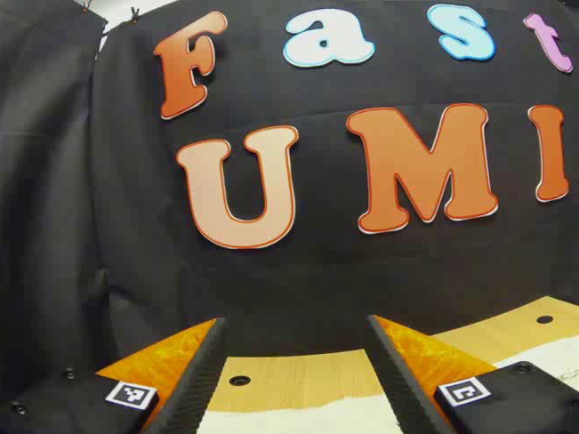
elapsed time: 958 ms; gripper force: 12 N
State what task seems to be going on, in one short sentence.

No clear task is under way; the open gripper is just facing a backdrop with letters on it.

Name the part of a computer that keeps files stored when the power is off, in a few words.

The hard drive or SSD

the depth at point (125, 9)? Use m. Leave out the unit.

0.628

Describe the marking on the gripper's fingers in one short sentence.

Each finger has a square black-and-white fiducial marker on it.

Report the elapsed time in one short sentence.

The elapsed time is 958 ms.

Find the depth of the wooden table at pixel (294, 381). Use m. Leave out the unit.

0.611

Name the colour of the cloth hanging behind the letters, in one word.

Black

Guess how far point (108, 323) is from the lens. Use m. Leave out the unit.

0.668

